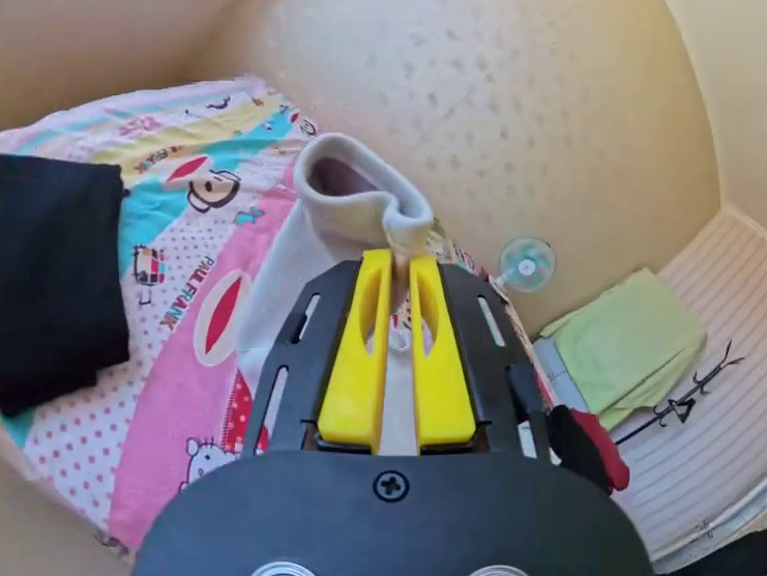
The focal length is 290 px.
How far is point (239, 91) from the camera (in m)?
1.283
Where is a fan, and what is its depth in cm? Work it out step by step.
Position in the image: (526, 264)
Edge pixels: (499, 260), (554, 271)
Span in pixels = √((554 − 499)² + (271 − 260)²) = 56 px
Actual span ≈ 43.7 cm
Distance from the camera = focal length × actual span / span in pixels = 290 × 43.7 / 56 = 226.3 cm
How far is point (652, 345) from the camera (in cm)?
207.1
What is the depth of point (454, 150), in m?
1.966
